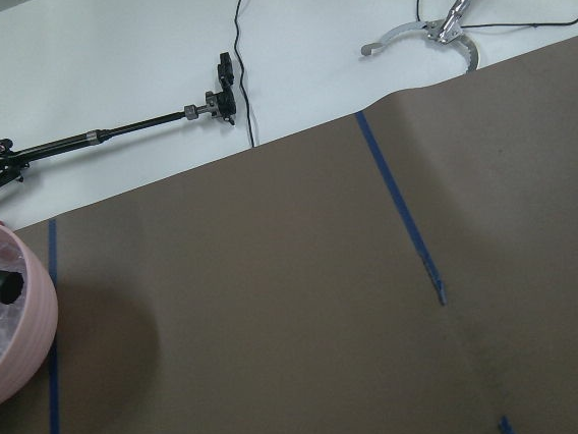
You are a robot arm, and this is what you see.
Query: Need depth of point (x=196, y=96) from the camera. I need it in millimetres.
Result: 771mm
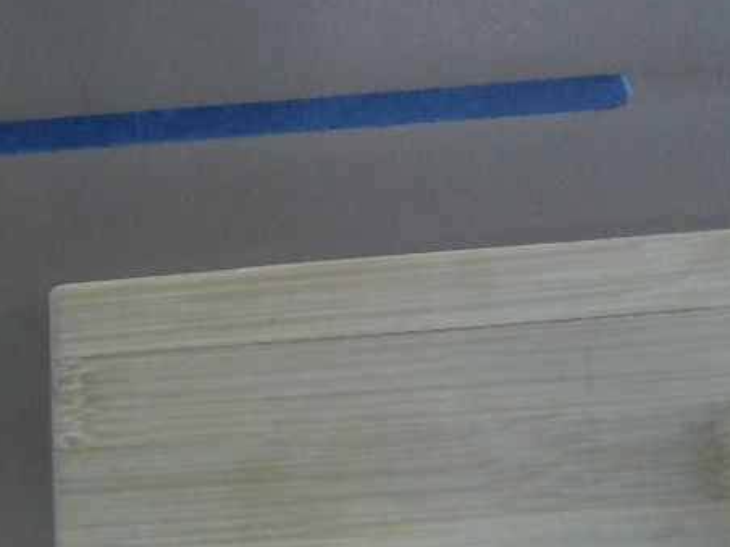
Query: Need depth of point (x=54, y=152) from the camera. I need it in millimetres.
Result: 211mm
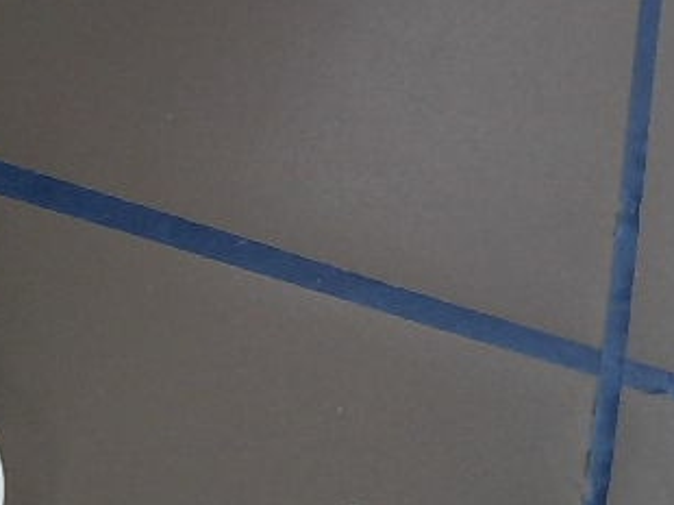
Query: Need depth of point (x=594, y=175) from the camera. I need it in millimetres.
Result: 379mm
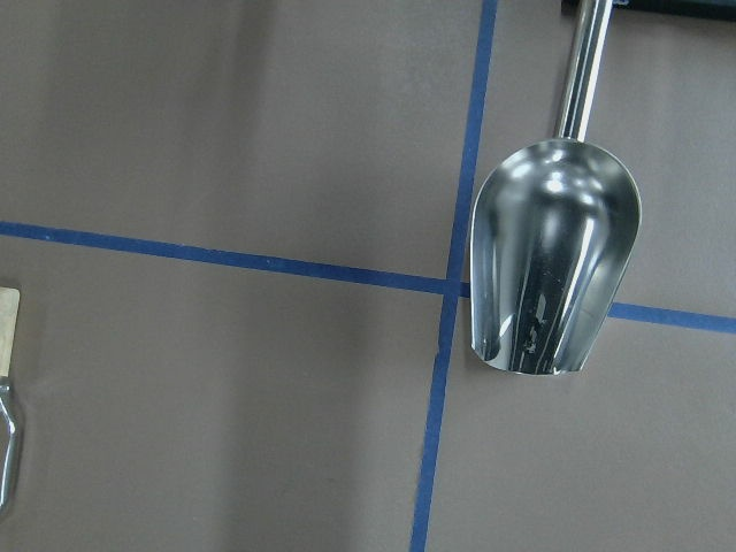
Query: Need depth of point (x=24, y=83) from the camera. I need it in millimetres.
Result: 386mm
